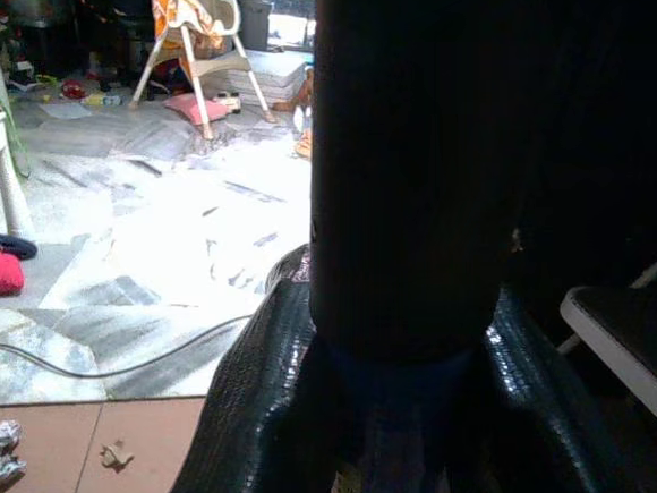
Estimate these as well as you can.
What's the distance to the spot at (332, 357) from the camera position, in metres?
around 0.064 metres

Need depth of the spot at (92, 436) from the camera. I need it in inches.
around 37.7 inches

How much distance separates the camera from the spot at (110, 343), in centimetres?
around 116.3 centimetres

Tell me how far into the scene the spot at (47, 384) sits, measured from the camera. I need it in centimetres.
around 104.7 centimetres

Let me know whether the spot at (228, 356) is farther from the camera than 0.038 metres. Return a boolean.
true

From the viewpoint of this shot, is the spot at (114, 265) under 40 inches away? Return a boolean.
false

